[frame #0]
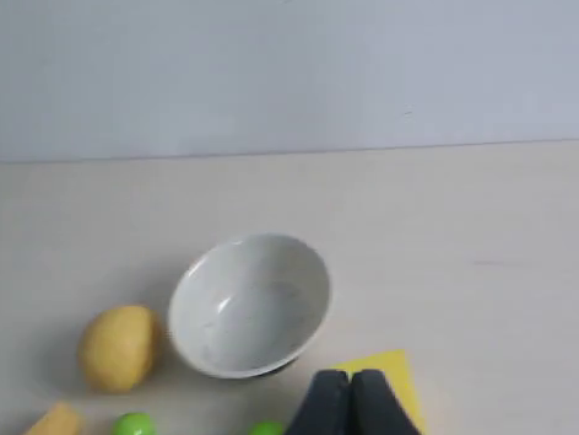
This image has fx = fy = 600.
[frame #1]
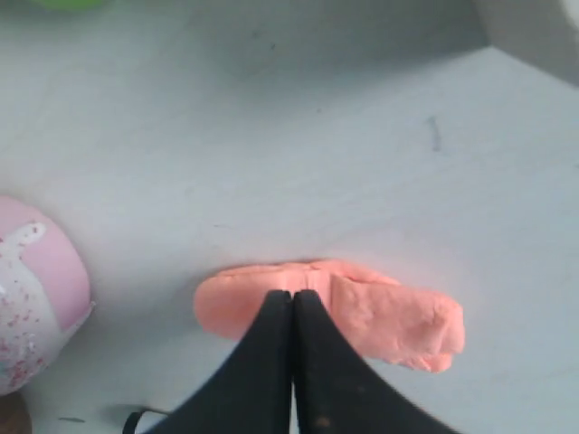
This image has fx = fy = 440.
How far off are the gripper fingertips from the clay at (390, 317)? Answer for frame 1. 2.8 centimetres
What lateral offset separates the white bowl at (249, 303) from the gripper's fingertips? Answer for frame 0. 7.8 centimetres to the left
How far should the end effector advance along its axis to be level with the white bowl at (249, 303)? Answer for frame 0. 36.6 centimetres
